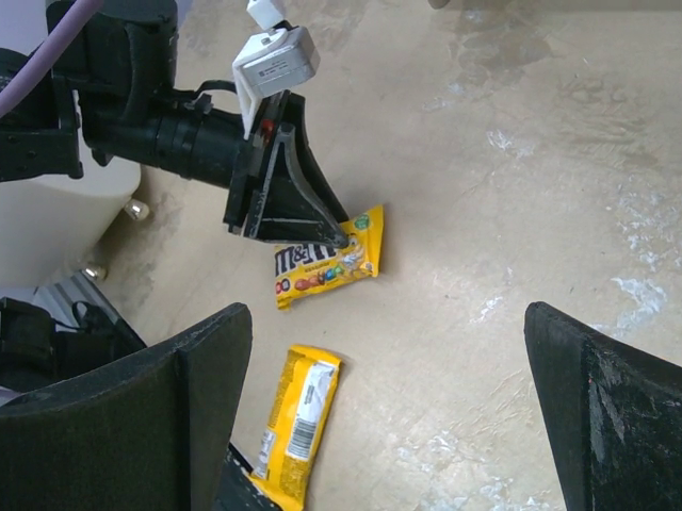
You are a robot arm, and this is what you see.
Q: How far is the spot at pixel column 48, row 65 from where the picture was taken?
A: 0.282 m.
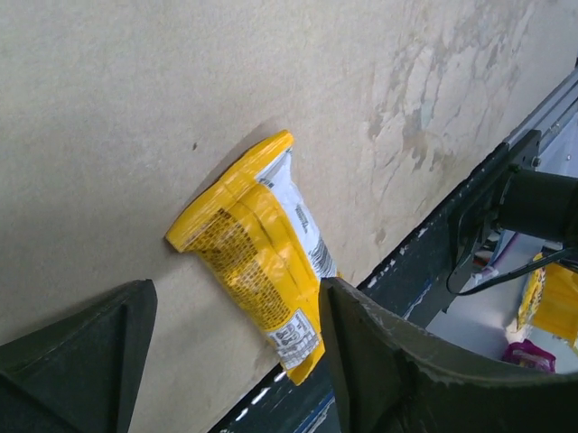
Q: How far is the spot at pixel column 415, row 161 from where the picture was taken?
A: 0.283 m.
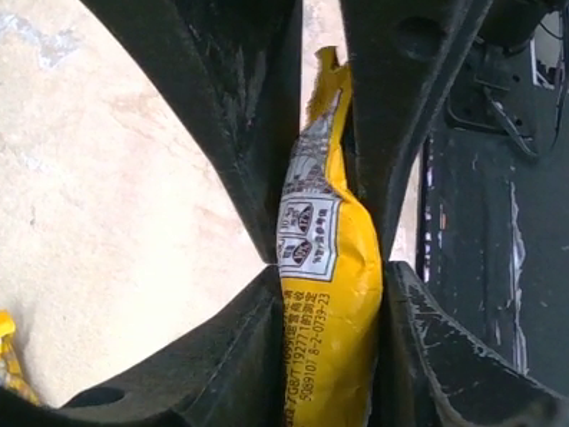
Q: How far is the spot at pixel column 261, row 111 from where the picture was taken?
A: 0.132 m.
